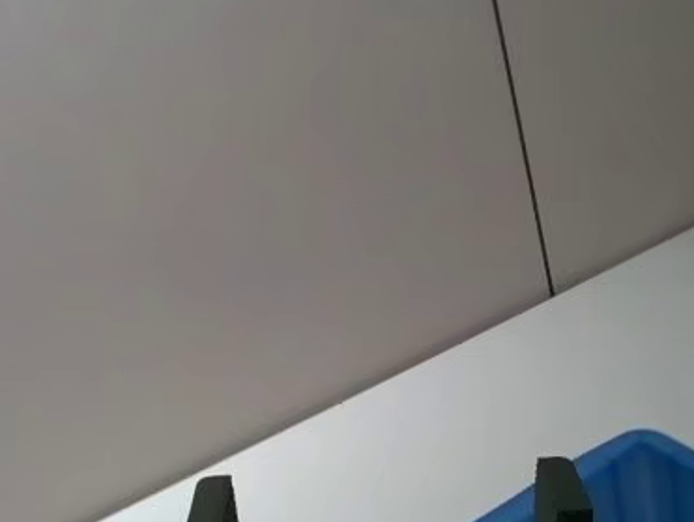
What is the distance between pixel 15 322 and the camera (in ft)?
1.502

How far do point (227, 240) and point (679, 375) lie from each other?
32.2cm

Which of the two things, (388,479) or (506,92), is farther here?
(506,92)

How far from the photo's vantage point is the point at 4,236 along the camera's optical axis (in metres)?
0.444

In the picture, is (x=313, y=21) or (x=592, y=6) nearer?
(x=313, y=21)

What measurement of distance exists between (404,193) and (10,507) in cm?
35.0

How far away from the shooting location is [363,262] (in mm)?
563

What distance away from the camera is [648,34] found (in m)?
0.629

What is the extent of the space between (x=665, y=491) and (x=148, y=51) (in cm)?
38.3

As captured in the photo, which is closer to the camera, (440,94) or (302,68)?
(302,68)

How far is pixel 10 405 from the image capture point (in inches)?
18.40

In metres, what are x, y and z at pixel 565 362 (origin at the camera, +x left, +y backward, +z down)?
(-0.163, -0.553, 0.075)

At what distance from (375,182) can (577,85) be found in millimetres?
203

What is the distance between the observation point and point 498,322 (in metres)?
0.635

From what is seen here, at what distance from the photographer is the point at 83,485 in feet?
1.644

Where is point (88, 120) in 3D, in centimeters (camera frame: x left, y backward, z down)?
(16.0, -45.4, -8.7)

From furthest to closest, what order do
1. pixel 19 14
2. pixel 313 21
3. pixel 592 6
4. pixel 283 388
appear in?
pixel 592 6 → pixel 283 388 → pixel 313 21 → pixel 19 14

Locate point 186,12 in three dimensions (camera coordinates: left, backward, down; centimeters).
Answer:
(10.4, -47.0, -16.0)

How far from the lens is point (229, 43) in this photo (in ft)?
1.592

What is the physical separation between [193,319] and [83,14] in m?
0.209

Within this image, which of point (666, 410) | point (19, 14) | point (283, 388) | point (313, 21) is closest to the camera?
point (19, 14)

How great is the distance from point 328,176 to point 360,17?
0.115 metres

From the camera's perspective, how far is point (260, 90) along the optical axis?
1.640ft
